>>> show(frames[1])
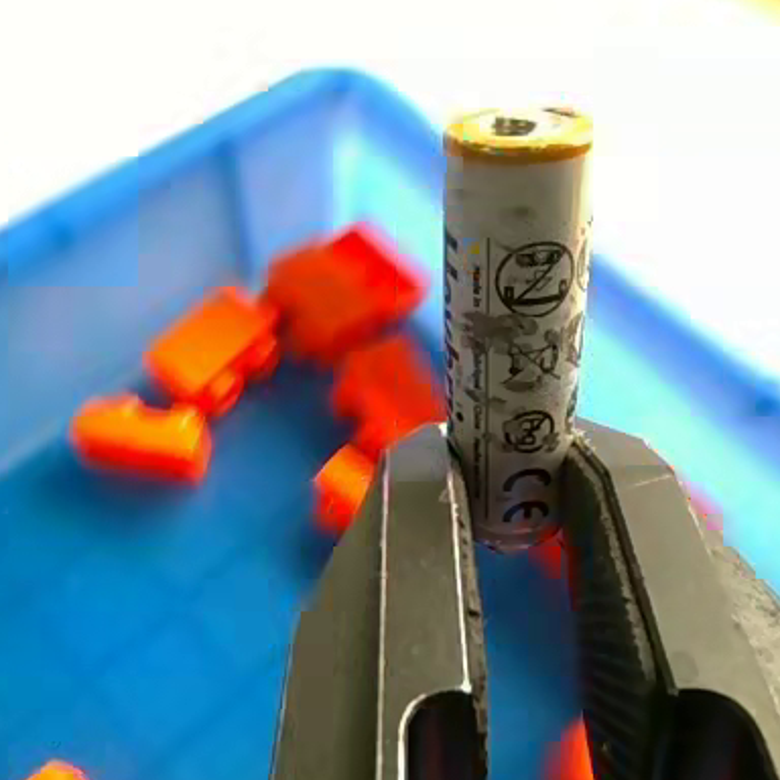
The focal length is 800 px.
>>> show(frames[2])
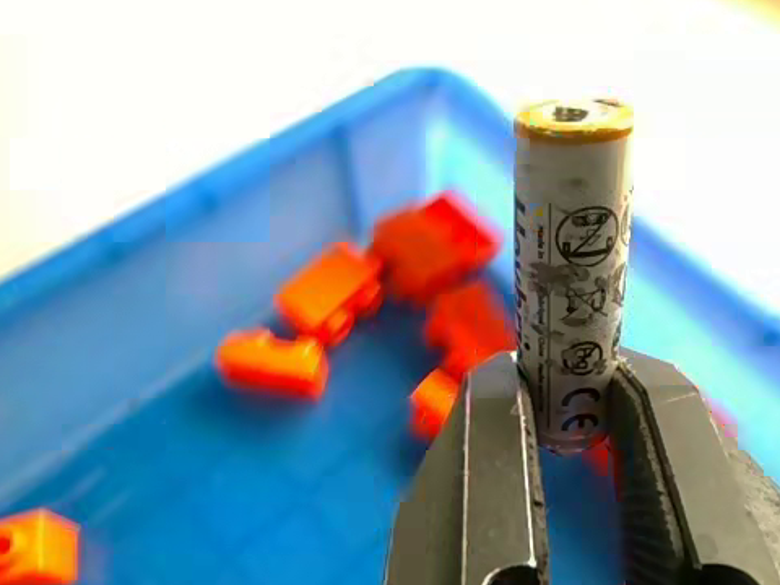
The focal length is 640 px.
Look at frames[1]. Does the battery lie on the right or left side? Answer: Right.
